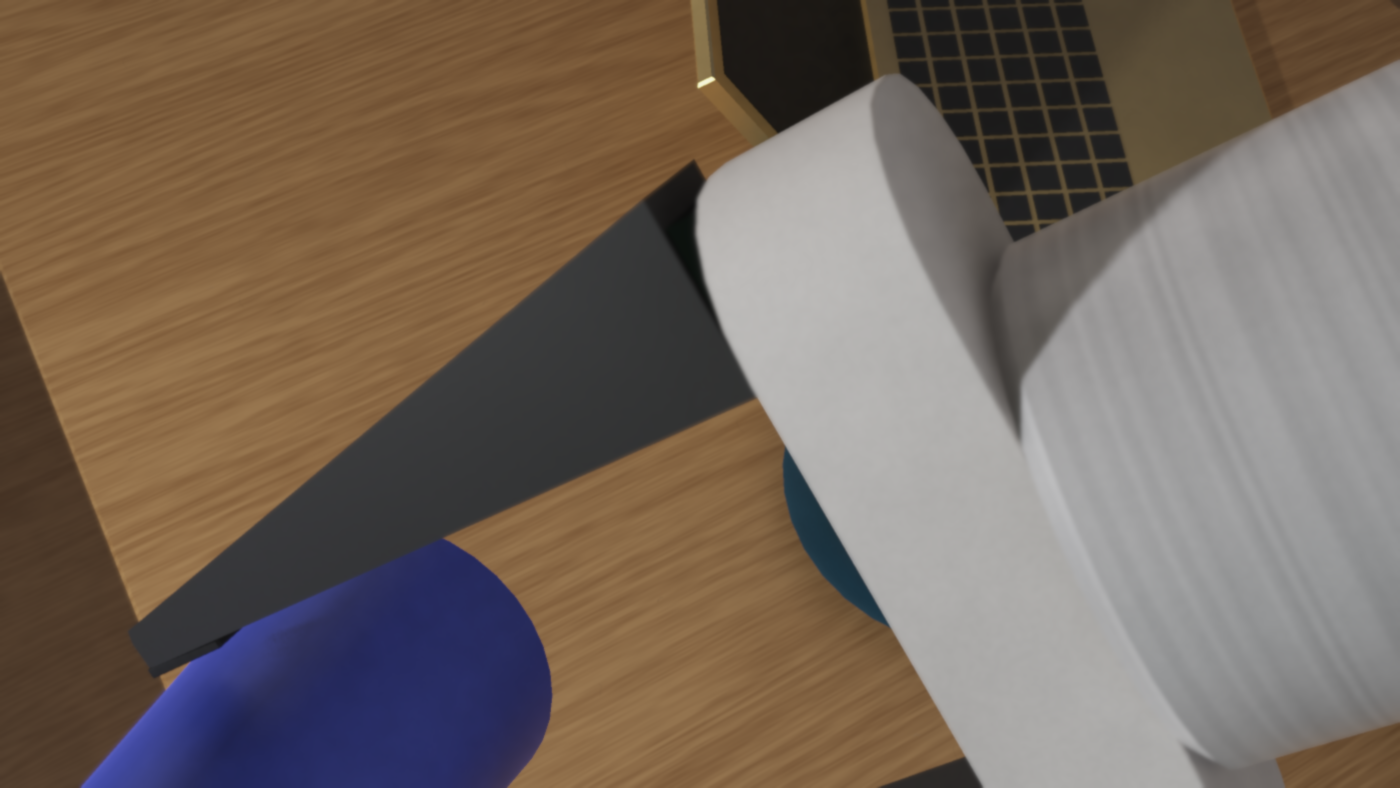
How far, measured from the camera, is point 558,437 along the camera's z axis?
194 mm

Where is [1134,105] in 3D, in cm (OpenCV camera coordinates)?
(23.5, -15.6, 77.2)

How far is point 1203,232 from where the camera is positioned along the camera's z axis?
0.15 metres

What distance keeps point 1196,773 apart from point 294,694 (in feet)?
0.48

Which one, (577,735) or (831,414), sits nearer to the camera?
(831,414)

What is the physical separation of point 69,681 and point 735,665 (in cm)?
109.6

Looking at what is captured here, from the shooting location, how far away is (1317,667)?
15.0 cm

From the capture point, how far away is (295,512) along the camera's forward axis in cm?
21.4

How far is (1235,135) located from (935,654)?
0.67 metres

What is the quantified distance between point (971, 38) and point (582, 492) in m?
0.34

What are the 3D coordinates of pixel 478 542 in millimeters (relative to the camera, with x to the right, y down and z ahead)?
(-100, 67, 647)

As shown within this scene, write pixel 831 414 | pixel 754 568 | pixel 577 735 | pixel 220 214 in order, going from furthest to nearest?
pixel 220 214 > pixel 754 568 > pixel 577 735 > pixel 831 414

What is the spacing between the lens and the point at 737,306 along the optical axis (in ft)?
0.54

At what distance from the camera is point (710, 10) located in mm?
579

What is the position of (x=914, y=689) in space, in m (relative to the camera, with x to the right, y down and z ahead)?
(0.093, 0.128, 0.616)

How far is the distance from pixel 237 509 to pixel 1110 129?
48.5 cm

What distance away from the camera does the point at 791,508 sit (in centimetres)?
63.9

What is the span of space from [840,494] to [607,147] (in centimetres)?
61.9

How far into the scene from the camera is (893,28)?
0.80 metres

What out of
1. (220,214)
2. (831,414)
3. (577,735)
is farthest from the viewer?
(220,214)

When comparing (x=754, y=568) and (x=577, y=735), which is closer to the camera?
(x=577, y=735)

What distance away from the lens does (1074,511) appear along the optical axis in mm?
152
